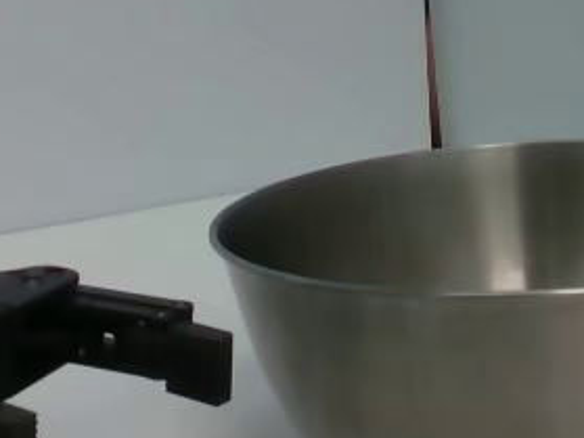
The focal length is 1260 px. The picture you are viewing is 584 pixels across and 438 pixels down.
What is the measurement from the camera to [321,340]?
1.203ft

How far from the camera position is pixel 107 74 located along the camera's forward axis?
2.874 feet

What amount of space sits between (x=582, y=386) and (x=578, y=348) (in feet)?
0.040

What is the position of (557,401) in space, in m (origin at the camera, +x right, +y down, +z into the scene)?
(0.072, 0.049, 0.342)

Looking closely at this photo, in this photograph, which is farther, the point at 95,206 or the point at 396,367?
the point at 95,206

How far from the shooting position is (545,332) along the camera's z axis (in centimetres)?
33.2

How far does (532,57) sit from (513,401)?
0.573 m

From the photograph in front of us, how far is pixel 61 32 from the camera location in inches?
33.71

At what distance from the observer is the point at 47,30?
0.852 meters

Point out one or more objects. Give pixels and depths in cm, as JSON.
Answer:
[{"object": "bowl", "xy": [547, 325], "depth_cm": 33.1}]

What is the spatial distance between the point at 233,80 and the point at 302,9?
75 millimetres

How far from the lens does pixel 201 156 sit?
91.8 centimetres

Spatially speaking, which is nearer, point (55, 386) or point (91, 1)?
point (55, 386)

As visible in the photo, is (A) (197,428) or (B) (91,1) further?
(B) (91,1)

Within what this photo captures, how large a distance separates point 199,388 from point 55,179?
0.537 meters

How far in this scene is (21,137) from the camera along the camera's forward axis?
860 millimetres

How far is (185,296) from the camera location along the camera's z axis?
684 millimetres

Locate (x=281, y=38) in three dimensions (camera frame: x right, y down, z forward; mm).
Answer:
(-8, -132, 927)
